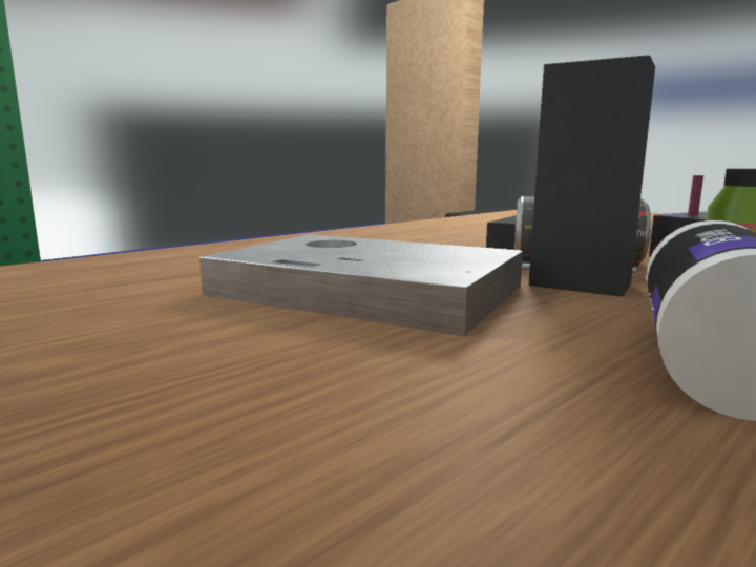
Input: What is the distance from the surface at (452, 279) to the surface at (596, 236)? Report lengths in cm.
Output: 15.1
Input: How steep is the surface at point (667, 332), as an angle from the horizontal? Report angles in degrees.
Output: 90
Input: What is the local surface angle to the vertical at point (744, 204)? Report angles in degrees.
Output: 29
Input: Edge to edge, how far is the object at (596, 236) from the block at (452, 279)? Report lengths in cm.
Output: 0.7
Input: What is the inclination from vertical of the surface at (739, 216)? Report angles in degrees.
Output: 0
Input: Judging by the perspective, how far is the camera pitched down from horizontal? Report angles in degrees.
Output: 13
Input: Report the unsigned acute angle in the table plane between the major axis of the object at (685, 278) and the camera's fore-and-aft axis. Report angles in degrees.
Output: 24
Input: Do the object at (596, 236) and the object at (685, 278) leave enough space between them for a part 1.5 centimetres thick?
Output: Yes
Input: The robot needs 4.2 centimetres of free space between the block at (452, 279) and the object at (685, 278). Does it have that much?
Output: Yes
